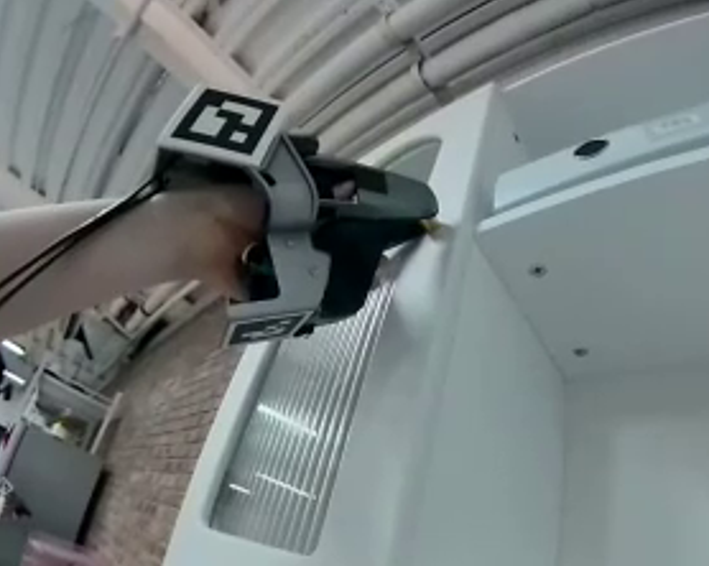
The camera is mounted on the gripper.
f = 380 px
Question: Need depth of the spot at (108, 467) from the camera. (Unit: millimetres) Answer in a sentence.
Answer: Seen from the camera, the spot at (108, 467) lies at a depth of 2376 mm.

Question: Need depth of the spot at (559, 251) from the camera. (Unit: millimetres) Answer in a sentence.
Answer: Seen from the camera, the spot at (559, 251) lies at a depth of 311 mm.

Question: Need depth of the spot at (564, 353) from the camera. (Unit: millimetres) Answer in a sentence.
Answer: Seen from the camera, the spot at (564, 353) lies at a depth of 397 mm.

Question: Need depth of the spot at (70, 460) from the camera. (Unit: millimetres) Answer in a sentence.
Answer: Seen from the camera, the spot at (70, 460) lies at a depth of 2163 mm.

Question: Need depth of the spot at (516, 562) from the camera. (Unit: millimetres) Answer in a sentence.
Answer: Seen from the camera, the spot at (516, 562) lies at a depth of 240 mm.

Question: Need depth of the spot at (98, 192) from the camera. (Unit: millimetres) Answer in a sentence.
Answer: Seen from the camera, the spot at (98, 192) lies at a depth of 2766 mm.

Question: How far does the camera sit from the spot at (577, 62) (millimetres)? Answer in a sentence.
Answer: The distance from the camera to the spot at (577, 62) comes out to 466 mm.

